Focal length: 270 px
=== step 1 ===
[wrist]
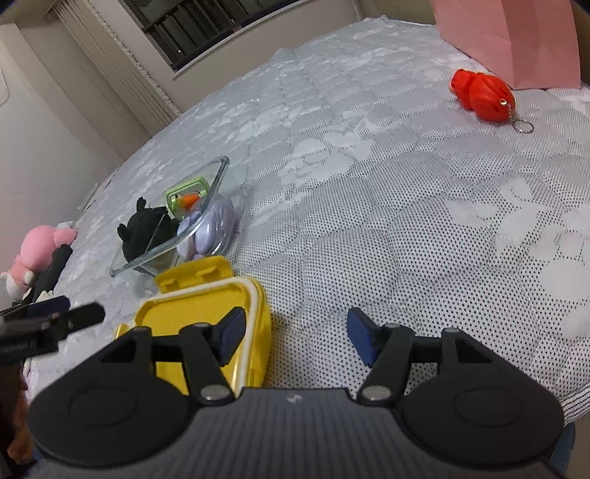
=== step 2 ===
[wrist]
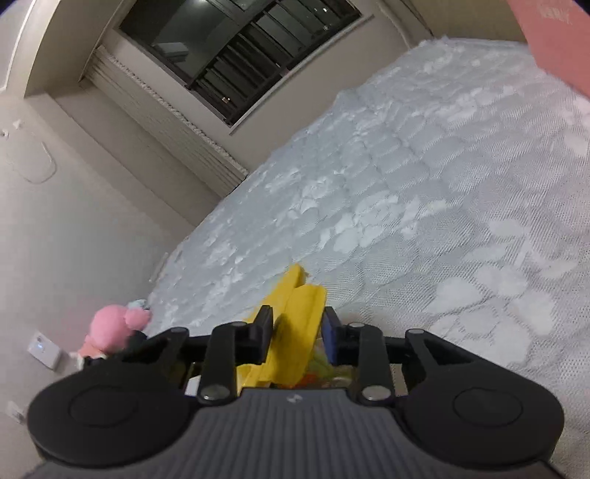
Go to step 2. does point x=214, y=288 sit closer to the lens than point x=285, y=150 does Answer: Yep
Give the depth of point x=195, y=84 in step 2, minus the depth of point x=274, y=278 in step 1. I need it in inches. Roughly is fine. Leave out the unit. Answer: 63
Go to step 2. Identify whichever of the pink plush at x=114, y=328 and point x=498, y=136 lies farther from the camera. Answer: pink plush at x=114, y=328
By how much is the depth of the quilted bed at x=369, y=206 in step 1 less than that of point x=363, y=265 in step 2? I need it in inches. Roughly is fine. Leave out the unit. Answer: 4
